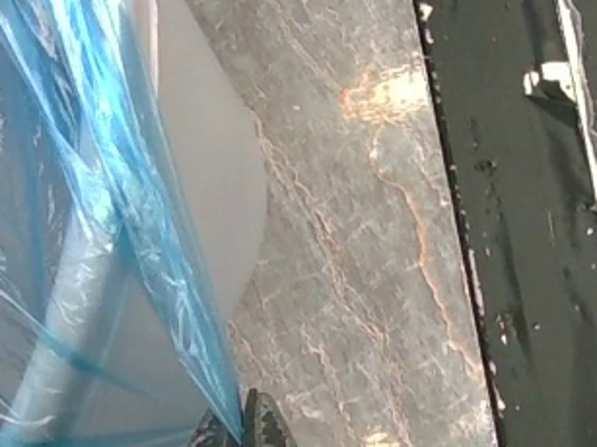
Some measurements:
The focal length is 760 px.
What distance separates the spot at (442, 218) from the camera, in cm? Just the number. 37.1
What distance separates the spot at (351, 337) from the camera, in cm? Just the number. 37.3
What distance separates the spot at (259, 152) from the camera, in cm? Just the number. 38.3
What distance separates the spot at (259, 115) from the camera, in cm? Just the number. 38.4
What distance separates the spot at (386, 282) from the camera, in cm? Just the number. 37.2
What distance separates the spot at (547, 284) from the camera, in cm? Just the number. 36.2
